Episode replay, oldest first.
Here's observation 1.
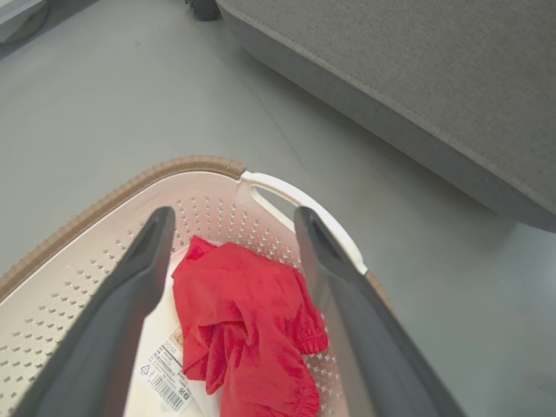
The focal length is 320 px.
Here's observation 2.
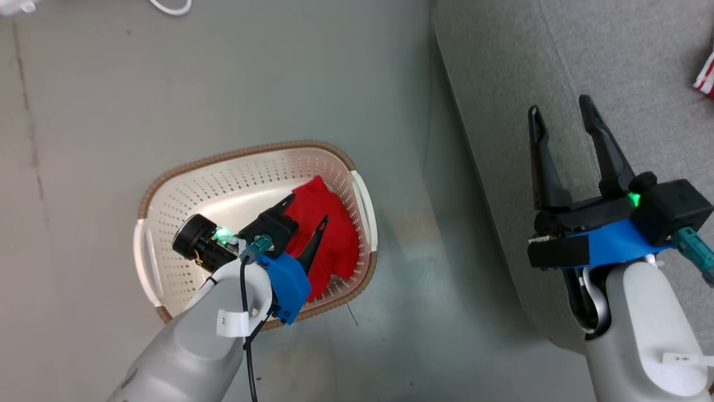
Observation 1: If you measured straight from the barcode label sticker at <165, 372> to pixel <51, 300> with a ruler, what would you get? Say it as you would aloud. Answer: fourteen centimetres
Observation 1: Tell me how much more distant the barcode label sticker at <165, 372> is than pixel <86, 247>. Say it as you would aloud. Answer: eight centimetres
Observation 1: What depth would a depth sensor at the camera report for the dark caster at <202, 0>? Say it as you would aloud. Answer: fifty-one centimetres
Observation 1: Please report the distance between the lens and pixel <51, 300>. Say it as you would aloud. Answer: twenty-three centimetres
